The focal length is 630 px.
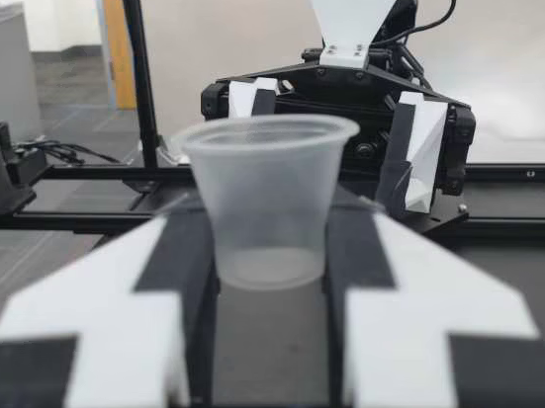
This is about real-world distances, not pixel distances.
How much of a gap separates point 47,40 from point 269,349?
4365mm

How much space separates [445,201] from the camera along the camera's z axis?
0.73m

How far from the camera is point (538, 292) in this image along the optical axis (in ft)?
1.94

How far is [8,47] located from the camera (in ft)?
10.34

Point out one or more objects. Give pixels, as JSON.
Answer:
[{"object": "cup", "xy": [266, 189]}]

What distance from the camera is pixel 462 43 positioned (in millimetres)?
936

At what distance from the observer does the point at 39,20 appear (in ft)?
14.11

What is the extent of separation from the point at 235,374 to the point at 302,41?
585 millimetres

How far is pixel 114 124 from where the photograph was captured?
366.7cm

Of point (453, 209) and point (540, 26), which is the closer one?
point (453, 209)

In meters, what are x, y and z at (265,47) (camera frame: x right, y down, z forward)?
(-0.010, -0.234, 0.945)

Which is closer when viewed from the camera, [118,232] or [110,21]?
[118,232]

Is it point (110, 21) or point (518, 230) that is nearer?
point (518, 230)

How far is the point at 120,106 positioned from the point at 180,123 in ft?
9.51

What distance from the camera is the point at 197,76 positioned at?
96.6 cm

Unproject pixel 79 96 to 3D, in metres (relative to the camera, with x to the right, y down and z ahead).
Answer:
(-1.343, -0.752, 4.374)

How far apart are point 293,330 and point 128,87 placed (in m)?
3.38

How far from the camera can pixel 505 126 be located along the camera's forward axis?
3.192 feet
